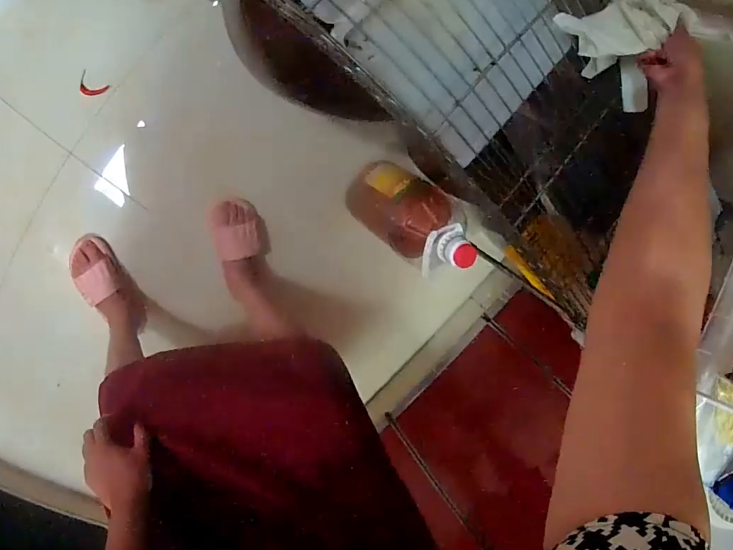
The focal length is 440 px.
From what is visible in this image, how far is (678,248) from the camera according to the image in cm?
23.6

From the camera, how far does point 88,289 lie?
0.734m

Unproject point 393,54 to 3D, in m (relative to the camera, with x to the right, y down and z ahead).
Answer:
(0.022, -0.196, 0.351)

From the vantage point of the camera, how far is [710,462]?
0.231m

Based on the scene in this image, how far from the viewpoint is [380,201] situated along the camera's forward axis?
32.01 inches

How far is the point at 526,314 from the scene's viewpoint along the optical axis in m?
1.151

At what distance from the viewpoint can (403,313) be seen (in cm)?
123.9

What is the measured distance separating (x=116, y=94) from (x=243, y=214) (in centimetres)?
35.3

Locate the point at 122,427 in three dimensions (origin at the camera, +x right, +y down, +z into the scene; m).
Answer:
(-0.312, 0.187, 0.462)

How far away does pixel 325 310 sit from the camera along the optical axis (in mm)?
1186

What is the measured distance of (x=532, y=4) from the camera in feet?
1.139

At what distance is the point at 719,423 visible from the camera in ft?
0.750

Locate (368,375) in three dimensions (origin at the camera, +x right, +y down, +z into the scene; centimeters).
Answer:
(0.4, 29.6, 126.3)
